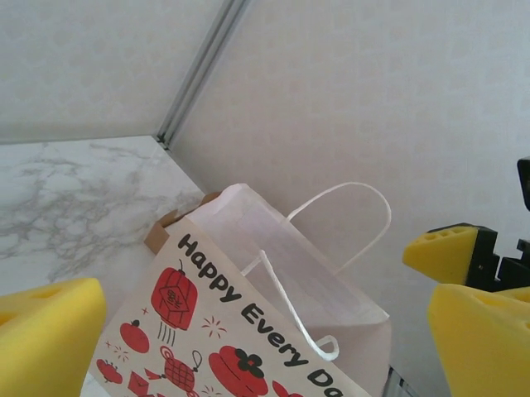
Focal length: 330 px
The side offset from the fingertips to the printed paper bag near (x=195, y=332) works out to 6.3 cm left.
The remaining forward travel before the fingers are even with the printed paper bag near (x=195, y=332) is 11.9 cm.
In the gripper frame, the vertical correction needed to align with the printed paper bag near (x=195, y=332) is 17.2 cm down.
